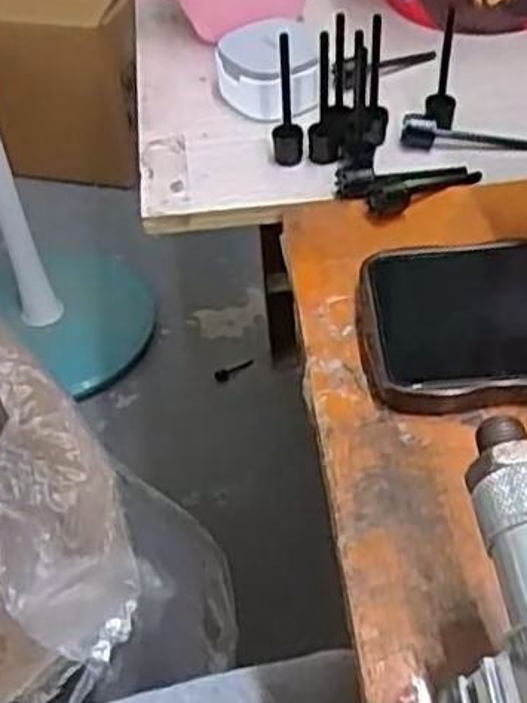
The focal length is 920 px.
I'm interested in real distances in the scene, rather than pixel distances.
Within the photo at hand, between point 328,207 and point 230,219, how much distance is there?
4.6 cm

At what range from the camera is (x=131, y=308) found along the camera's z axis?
1.518 metres

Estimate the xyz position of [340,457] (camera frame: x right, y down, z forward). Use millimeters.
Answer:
(27, 37, 323)

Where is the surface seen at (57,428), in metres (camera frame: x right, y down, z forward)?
(-0.159, 0.060, 0.711)

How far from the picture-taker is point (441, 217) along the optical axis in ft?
1.342

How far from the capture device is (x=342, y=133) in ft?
1.458

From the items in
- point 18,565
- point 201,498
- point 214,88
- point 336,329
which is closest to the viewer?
point 336,329

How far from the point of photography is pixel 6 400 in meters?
0.735

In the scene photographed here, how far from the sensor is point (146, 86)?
1.619ft

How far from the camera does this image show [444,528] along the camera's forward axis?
301 mm

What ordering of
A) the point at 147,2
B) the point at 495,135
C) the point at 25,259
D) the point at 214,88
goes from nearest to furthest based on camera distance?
1. the point at 495,135
2. the point at 214,88
3. the point at 147,2
4. the point at 25,259

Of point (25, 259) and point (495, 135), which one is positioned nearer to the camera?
point (495, 135)

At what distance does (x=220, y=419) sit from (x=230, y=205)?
85.9 cm

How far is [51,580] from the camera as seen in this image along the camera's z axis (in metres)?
0.666

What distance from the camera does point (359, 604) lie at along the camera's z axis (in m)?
0.285

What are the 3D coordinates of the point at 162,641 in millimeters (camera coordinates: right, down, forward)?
(-68, 195, 614)

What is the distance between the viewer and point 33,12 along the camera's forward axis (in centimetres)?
139.5

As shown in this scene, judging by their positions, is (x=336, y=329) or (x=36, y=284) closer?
(x=336, y=329)

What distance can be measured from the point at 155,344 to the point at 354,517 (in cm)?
107.6

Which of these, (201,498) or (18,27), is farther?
(18,27)

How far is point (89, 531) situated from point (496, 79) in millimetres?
404

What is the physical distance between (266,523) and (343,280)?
2.672 ft

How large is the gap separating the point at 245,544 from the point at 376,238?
0.818 metres
